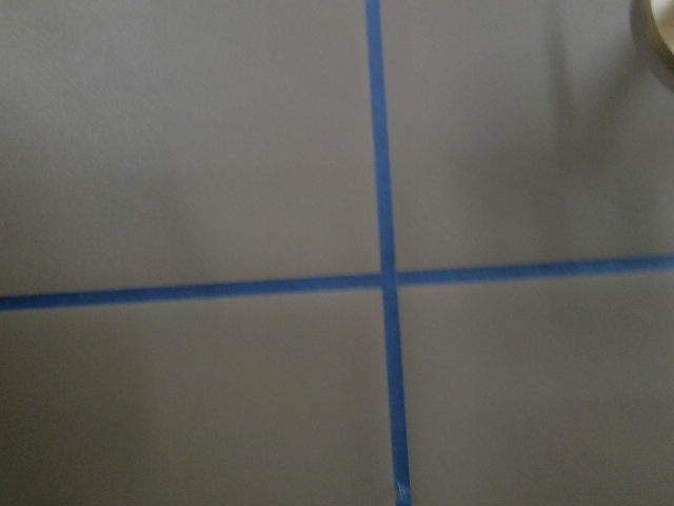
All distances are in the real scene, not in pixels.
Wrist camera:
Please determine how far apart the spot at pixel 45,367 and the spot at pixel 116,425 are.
0.064 metres.
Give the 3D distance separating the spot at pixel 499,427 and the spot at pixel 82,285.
0.297 metres.
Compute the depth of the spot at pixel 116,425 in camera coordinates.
0.336 metres.
